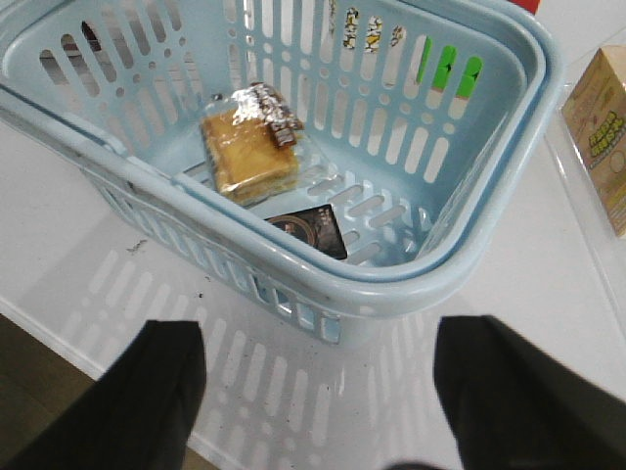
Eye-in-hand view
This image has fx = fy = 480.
- range the spot at (x=327, y=225) to the spot at (x=250, y=294) (centimetres): 8.4
- spatial distance the spot at (x=522, y=420) to the spot at (x=611, y=126) (centimetres): 43.6
- farther from camera (the spot at (x=522, y=420) vs the spot at (x=418, y=118)): spot at (x=418, y=118)
- the spot at (x=611, y=126)/the spot at (x=212, y=226) farther from lens: spot at (x=611, y=126)
- the spot at (x=416, y=277) → the spot at (x=418, y=118) length (centimetres): 21.3
